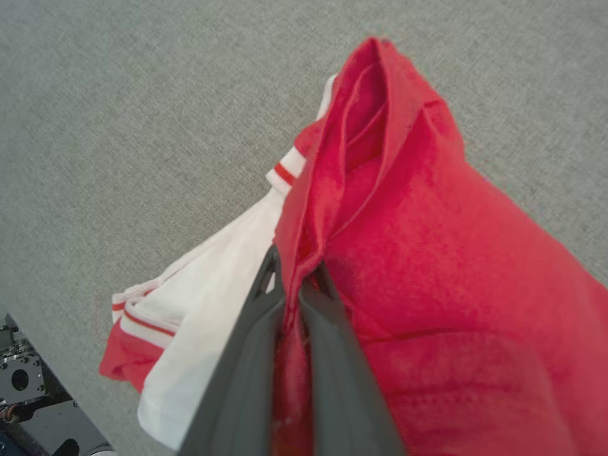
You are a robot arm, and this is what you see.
Q: How far away does the surface at column 215, row 305 sit from the point where this was shot, in cm? Just the number.
A: 10.9
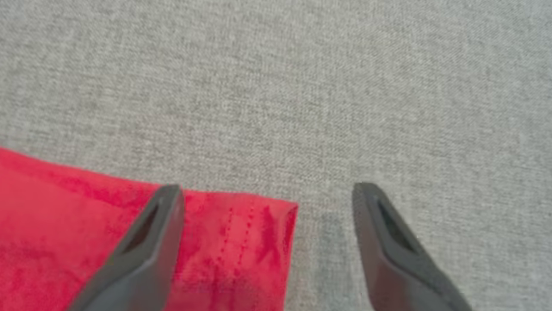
Q: How far away does the red hem seen at column 234, row 257 sit from the point where this was shot, in cm? Just the number.
A: 10.8
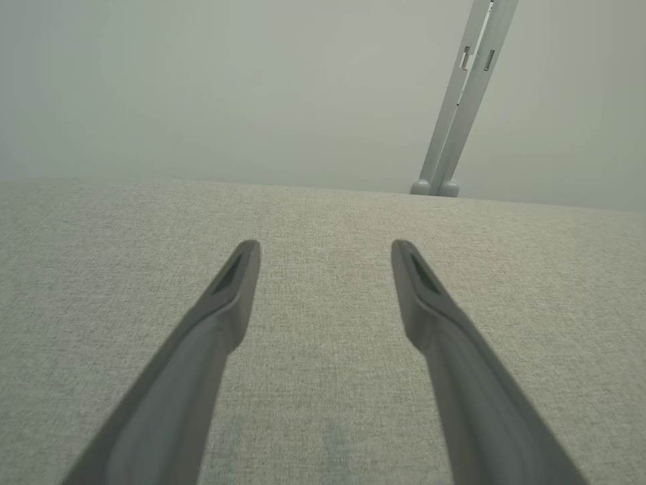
Q: How far away does the grey metal post seen at column 464, row 100 sit from the point where this was shot, in cm? Just the number.
A: 60.8
